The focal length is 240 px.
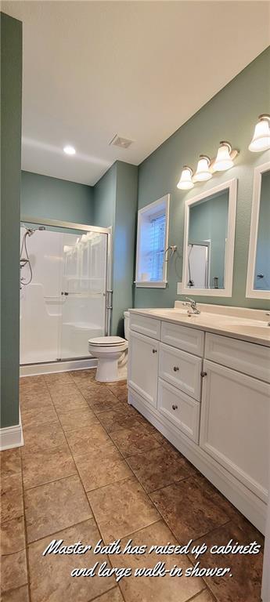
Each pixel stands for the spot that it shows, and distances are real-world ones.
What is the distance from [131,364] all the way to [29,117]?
2.36 meters

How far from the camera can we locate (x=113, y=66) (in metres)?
1.68

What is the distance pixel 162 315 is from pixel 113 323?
150 centimetres

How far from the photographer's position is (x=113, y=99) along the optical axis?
1.97 metres

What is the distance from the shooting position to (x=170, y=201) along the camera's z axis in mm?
2396

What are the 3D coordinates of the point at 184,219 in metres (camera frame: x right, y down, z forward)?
(0.44, -0.73, 2.19)

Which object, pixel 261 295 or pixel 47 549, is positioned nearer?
pixel 47 549

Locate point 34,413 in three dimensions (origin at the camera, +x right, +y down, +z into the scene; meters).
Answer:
(-0.77, 0.85, 1.86)

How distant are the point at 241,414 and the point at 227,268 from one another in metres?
1.00

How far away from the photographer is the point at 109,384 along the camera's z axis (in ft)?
8.13

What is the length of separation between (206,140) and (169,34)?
67 centimetres

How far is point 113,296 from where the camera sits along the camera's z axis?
301 cm

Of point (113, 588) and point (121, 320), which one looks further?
point (121, 320)

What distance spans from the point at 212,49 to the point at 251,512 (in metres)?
2.51

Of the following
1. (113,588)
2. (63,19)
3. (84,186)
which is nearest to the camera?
(113,588)

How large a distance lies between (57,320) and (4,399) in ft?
5.58

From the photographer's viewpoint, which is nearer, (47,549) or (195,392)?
(47,549)

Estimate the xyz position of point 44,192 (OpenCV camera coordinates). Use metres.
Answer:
(-1.28, -1.53, 3.46)

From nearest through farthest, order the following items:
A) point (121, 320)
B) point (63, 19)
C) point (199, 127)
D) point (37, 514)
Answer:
point (37, 514) → point (63, 19) → point (199, 127) → point (121, 320)

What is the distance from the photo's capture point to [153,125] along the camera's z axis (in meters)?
2.25

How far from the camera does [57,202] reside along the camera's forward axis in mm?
3559

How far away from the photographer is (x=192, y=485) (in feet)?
4.05

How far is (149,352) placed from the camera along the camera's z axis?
1.73 m
